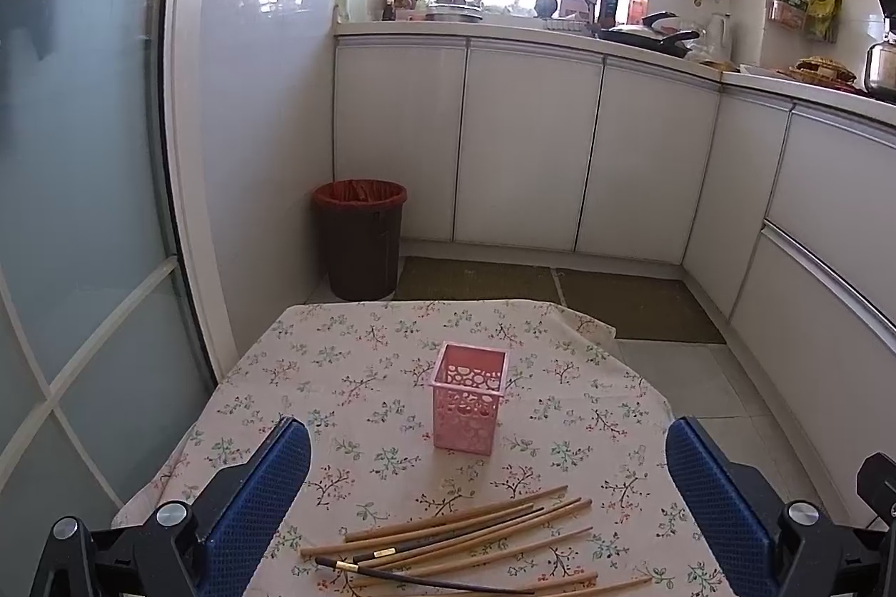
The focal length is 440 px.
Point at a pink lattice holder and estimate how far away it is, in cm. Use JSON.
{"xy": [456, 418], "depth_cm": 45.2}
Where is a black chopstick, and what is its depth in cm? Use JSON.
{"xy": [321, 560], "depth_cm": 33.1}
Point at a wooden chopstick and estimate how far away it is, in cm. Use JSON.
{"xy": [500, 505], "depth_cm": 41.3}
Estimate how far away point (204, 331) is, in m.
0.497
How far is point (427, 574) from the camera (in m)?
0.338
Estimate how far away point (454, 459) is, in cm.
46.7
